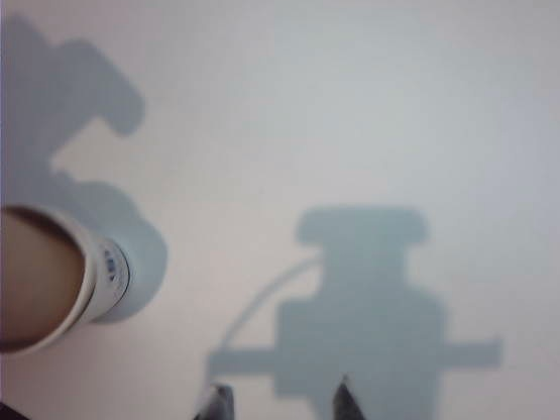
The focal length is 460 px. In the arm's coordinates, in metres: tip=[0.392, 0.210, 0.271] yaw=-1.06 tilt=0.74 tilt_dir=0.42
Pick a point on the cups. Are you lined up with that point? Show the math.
Cups: pixel (102, 272)
Going straight down, the gripper lands at: (290, 321)
Error right in the image: about -0.100 m
Error up in the image: about 0.028 m
Image right, in the arm's axes = (cos(yaw), sin(yaw)) = (cos(-1.06), sin(-1.06)) = (0.489, -0.872)
Image up, in the arm's axes = (-sin(yaw), cos(yaw)) = (0.872, 0.489)
Move = error right * image right + error up * image up = -0.100 * (0.489, -0.872) + 0.028 * (0.872, 0.489) = (-0.024, 0.101) m
Goal = tip + move = (0.392, 0.210) + (-0.024, 0.101) = (0.368, 0.311) m
Length of the move = sqrt((-0.024)^2 + 0.101^2) = 0.104 m
Lined up (within 0.02 m)? 0.104 >= 0.02, so no
